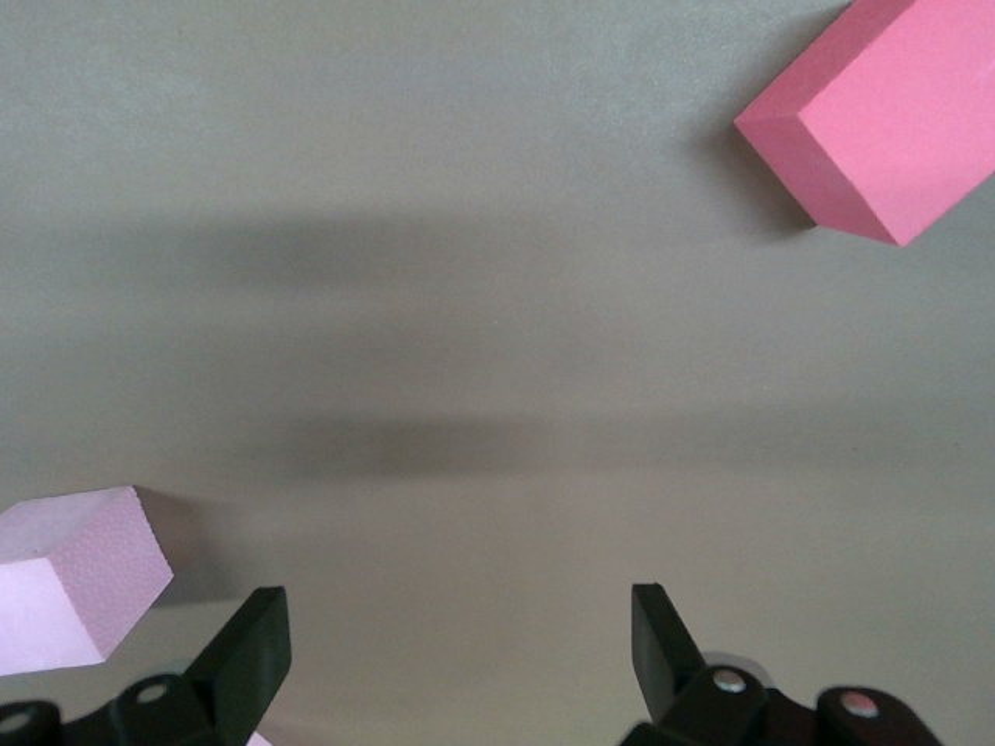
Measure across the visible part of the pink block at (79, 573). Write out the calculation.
Physical span ~ 8.3 cm
Endpoints: (70, 495), (91, 663)
Apparent span = sqrt((91 - 70)**2 + (663 - 495)**2) = 169 px
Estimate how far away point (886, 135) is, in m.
0.183
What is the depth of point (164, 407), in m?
0.289
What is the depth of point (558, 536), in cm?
30.8
